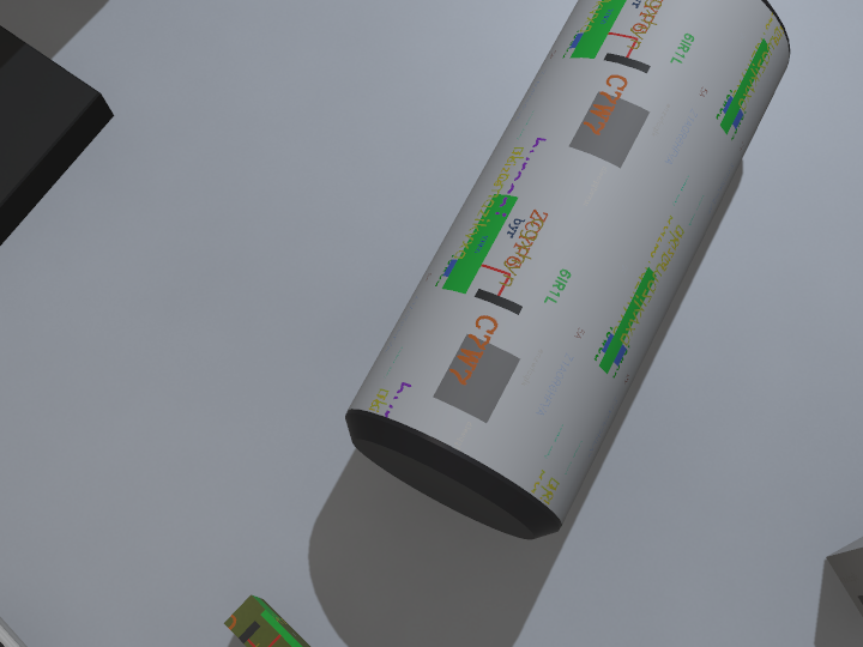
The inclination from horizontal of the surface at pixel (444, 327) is 32°.
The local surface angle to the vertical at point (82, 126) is 0°.
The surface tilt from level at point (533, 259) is 9°.
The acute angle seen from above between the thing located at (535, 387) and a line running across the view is 62°.
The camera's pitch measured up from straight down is 17°.
